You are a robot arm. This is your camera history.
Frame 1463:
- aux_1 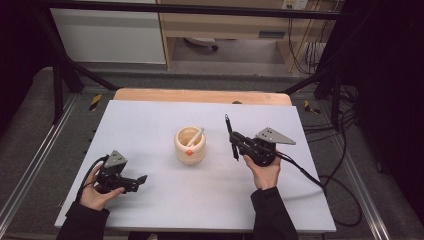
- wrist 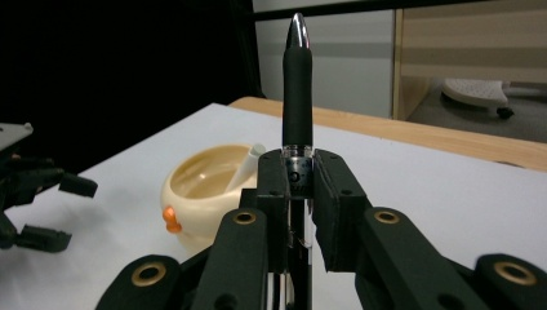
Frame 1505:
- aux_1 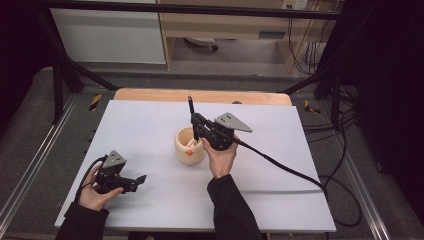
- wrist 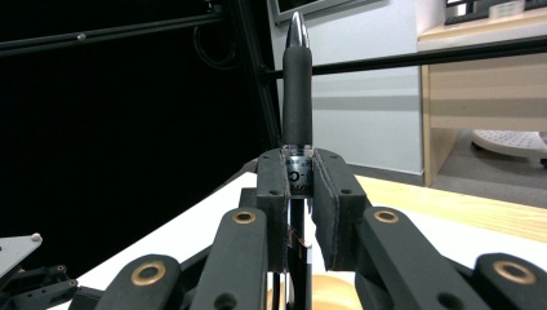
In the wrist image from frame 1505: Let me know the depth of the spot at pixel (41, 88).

93 cm.

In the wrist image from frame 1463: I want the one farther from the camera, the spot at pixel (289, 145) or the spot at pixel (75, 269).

The spot at pixel (75, 269).

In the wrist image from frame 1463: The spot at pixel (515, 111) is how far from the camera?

147 cm.

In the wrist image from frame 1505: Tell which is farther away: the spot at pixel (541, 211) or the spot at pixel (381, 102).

The spot at pixel (381, 102).

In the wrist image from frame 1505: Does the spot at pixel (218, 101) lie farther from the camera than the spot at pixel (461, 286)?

Yes.

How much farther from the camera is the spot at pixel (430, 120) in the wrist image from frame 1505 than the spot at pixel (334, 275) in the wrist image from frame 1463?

105 cm.

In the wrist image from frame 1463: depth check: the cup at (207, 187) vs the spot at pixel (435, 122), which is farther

The spot at pixel (435, 122).

